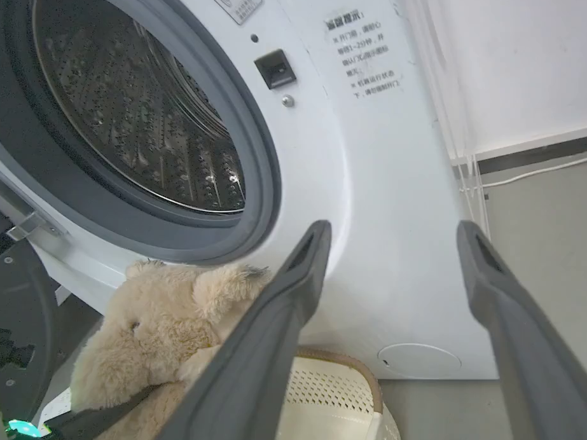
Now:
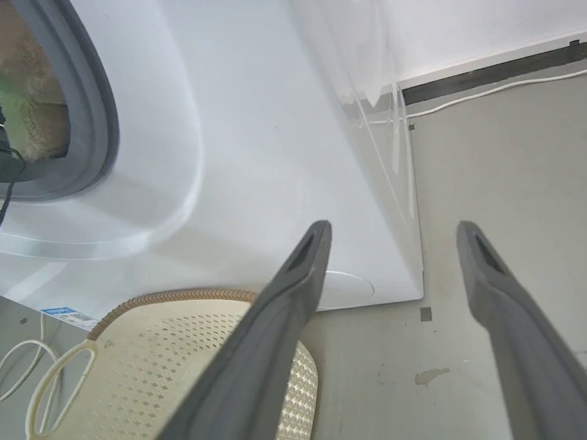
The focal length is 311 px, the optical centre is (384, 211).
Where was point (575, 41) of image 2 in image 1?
out of view
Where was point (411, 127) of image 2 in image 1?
[485, 197]
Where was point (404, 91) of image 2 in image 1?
[479, 163]
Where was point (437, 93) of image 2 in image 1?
[510, 164]
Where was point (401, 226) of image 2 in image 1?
hidden
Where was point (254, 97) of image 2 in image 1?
[400, 209]
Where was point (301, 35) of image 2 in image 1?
[449, 171]
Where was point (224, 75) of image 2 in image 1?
[382, 195]
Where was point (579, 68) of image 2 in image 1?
out of view
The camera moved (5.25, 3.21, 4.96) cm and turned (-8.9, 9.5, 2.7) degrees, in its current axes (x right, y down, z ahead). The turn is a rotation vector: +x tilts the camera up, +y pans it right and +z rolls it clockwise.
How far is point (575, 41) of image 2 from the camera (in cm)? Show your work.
Same point in image 1: out of view, so can't triangulate
Depth ≈ 65.0 cm
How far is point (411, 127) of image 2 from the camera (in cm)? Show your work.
Same point in image 1: (485, 197)
Lens distortion: small
Corrected for the turn = (485, 197) rotated by (8.9, -9.5, -2.7) degrees = (430, 146)
Shift in x = 430 - 411 = 19 px
Pixels from centre = 430 - 384 = 46 px
Depth = (focal length · move right - pixels from centre · move ahead) / shift = (311 · 5.25 - 46 · 4.96) / 19 = (1632.75 - 228.16) / 19 = 1404.59 / 19 = 73.9 cm
